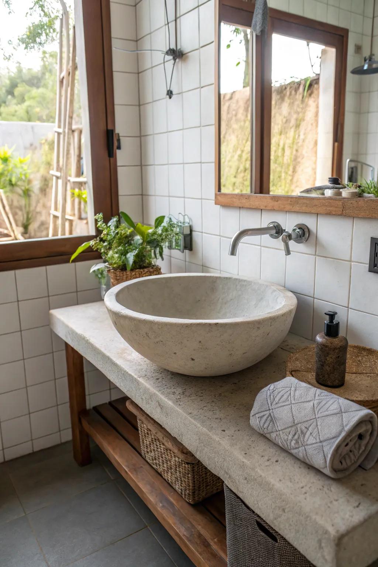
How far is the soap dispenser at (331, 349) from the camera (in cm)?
95.0
